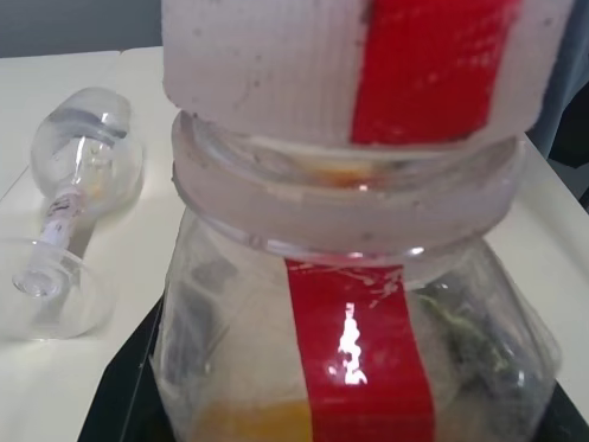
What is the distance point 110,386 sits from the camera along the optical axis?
6.2 centimetres

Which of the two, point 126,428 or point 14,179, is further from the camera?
point 14,179

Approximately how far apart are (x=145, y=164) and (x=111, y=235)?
3.31 inches

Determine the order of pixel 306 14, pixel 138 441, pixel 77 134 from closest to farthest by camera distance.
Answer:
pixel 138 441 < pixel 306 14 < pixel 77 134

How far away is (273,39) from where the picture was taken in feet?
0.28

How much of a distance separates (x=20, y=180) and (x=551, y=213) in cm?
39.4

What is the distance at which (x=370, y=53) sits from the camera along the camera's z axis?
0.284 ft

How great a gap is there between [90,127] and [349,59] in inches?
10.51

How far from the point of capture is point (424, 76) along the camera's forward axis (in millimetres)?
90

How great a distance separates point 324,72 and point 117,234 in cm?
25.7

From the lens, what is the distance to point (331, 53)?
86 millimetres

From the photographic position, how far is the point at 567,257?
0.28 meters

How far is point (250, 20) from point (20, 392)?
0.22 metres

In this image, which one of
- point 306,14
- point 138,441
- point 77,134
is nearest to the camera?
point 138,441

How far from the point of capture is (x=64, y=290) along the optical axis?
0.23 metres

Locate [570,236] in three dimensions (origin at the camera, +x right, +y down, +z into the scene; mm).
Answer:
(172, 10, 298)

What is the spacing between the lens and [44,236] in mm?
240

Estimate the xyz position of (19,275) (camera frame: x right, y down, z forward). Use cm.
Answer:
(-14.0, 2.8, 22.8)

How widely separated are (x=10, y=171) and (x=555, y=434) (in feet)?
1.38

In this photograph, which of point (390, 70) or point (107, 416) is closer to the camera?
point (107, 416)

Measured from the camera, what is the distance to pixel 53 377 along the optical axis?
223 mm

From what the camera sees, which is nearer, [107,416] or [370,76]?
[107,416]

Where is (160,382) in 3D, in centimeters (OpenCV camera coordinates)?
(-1.9, 2.3, 6.6)
